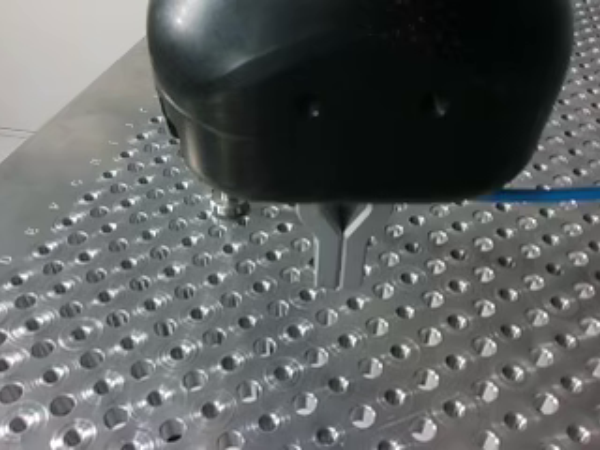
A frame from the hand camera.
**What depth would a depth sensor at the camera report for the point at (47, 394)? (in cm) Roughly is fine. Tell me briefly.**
Estimated at 20 cm.

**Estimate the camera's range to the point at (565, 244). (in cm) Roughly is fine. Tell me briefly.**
About 26 cm from the camera.

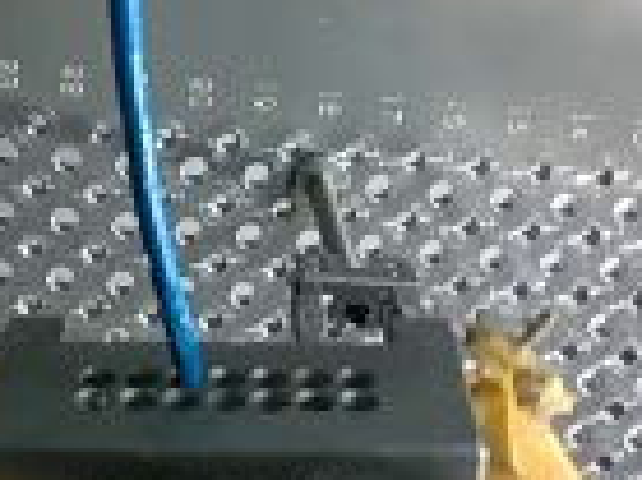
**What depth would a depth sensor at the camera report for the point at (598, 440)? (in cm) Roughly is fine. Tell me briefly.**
Estimated at 48 cm.

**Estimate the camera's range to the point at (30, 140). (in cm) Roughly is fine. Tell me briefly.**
About 43 cm from the camera.

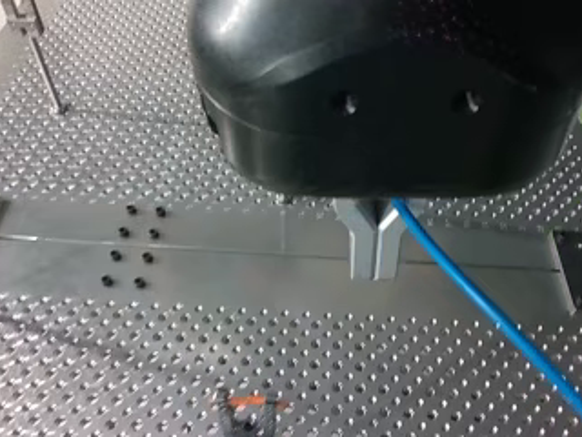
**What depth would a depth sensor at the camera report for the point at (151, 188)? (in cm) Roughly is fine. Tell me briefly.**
Estimated at 62 cm.

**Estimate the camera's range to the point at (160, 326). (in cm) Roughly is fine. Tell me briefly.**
About 51 cm from the camera.

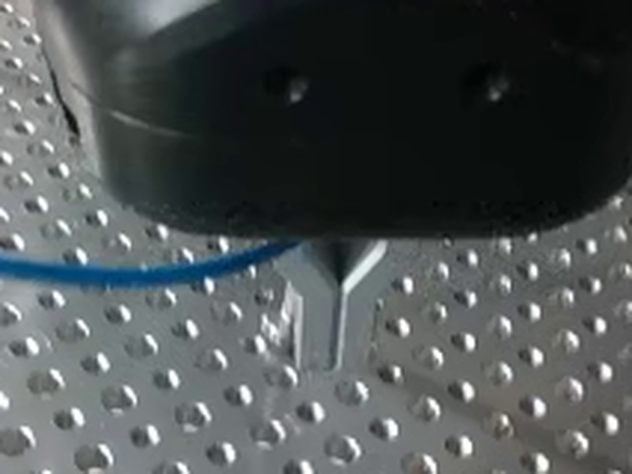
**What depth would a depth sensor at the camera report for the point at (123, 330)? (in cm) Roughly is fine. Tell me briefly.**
Estimated at 25 cm.

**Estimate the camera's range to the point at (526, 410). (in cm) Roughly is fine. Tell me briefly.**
About 26 cm from the camera.

